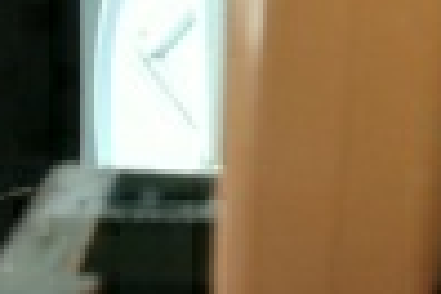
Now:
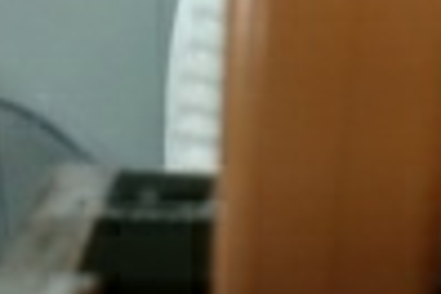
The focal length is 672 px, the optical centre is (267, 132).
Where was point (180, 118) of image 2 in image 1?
out of view
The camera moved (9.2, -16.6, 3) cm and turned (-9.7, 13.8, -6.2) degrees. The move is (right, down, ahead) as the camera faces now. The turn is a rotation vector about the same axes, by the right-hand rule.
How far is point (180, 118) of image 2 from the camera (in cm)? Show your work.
In image 1: out of view, so can't triangulate
Estimated depth ≈ 18.6 cm
